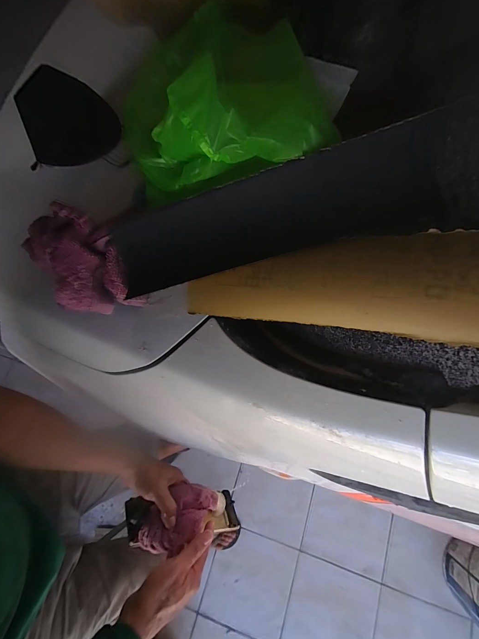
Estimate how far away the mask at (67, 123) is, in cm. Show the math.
Endpoints: (20, 118), (119, 118)
True size ≈ 12.9 cm
Size in pixels = 119 - 20 = 99 px
Focal length ≈ 280 px
Distance from the camera = focal length * true size / size in pixels = 280 * 12.9 / 99 = 36.5 cm
